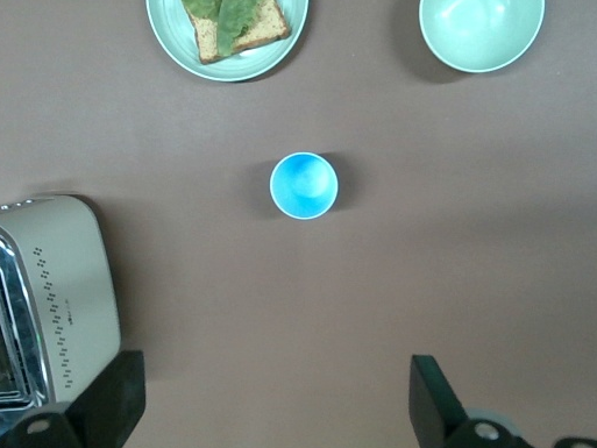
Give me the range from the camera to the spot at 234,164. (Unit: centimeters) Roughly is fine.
60
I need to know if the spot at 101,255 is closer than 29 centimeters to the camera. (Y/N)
N
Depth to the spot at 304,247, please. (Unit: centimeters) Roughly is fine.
61
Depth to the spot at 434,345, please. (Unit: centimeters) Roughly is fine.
63
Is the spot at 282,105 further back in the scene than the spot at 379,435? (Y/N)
N
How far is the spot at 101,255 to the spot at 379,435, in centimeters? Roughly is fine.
47
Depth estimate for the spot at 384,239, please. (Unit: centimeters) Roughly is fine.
60
